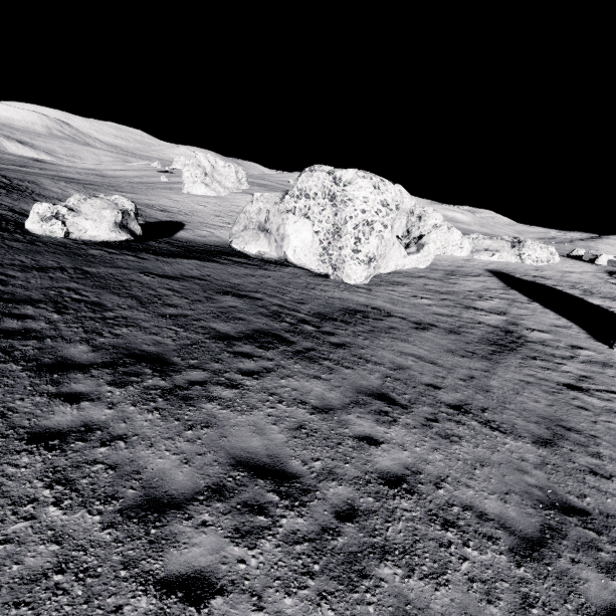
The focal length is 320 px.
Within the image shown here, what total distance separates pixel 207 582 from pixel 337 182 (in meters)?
20.4

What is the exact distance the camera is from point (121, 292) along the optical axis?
37.9 feet

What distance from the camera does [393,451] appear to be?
6.67m

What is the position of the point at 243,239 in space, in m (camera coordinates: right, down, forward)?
(-5.00, -5.36, 24.86)

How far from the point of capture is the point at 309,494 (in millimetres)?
5172

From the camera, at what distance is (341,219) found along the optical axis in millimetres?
20352

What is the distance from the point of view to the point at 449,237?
36.5 m

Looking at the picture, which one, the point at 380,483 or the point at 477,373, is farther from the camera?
the point at 477,373

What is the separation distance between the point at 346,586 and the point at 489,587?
2105 mm

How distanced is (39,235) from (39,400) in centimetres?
1620

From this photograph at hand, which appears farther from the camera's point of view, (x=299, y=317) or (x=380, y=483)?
(x=299, y=317)

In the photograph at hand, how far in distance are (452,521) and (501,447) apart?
3.29 m

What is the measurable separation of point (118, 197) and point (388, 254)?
1944 cm

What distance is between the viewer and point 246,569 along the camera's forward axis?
3.94 meters

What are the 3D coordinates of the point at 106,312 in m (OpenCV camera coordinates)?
(-6.13, 0.10, 9.71)

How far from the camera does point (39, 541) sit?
3686 millimetres

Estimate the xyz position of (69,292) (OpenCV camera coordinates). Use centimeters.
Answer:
(-778, -51, 1043)

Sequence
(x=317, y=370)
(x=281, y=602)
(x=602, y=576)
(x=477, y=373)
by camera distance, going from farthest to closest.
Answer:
(x=477, y=373) → (x=317, y=370) → (x=602, y=576) → (x=281, y=602)

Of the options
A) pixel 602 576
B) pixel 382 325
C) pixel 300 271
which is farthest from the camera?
pixel 300 271

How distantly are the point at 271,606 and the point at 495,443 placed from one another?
6.52m

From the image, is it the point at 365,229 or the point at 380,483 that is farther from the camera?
the point at 365,229

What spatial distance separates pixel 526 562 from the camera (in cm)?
500

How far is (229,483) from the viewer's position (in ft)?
16.4
